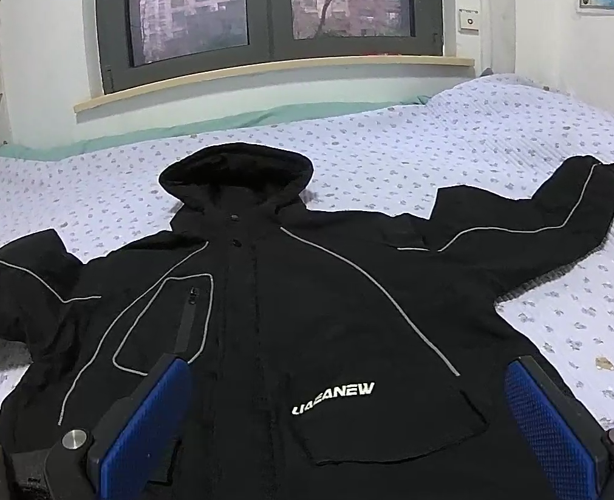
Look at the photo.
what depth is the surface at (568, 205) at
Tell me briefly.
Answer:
The camera depth at the surface at (568, 205) is 515 mm.
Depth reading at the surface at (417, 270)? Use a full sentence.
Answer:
The estimated depth of the surface at (417, 270) from the camera is 423 mm.
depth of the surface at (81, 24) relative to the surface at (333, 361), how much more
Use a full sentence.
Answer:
The difference in camera distance, the surface at (81, 24) minus the surface at (333, 361), is 568 mm.
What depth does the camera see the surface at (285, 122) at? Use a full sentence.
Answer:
The picture puts the surface at (285, 122) at a depth of 1069 mm.
